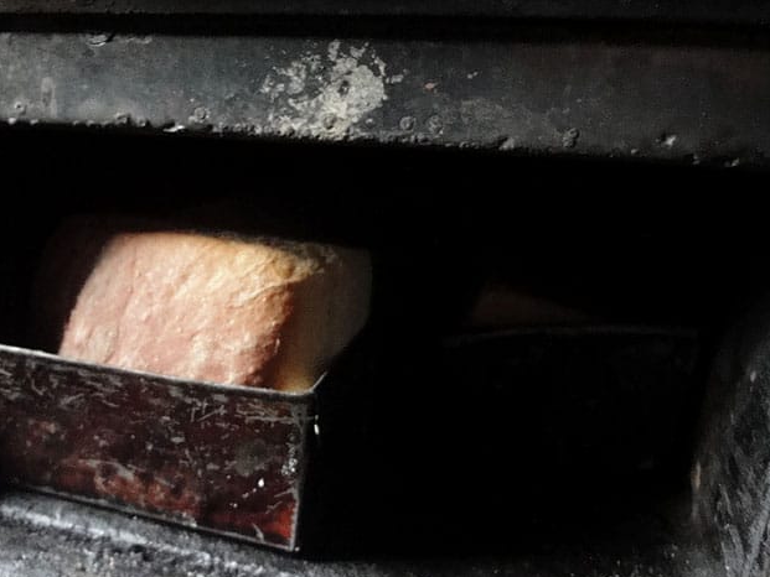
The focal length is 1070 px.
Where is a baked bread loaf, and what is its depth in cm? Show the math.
Position in the image: (202, 302)
Edge pixels: (39, 292), (366, 315)
Size in pixels = √((366 − 39)² + (315 − 292)²) = 328 px
True size ≈ 21.3 cm
Depth = focal length × true size ÷ size in pixels = 1070 × 21.3 ÷ 328 = 69.5 cm
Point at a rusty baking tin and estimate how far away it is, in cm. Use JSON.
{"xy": [146, 442], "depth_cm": 70.7}
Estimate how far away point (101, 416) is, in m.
0.71
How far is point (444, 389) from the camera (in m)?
0.81
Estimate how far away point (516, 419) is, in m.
0.80
